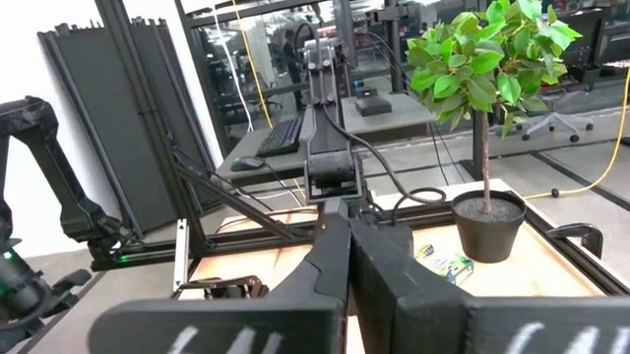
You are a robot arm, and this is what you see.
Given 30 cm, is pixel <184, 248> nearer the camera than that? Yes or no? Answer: No.
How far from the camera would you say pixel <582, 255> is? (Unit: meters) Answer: 0.523 m.
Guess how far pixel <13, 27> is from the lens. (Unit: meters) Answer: 2.374 m.
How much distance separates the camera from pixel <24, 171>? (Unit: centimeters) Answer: 250.9 cm.
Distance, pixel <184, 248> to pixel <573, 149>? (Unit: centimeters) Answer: 338.1 cm.
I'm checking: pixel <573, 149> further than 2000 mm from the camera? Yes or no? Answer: Yes.
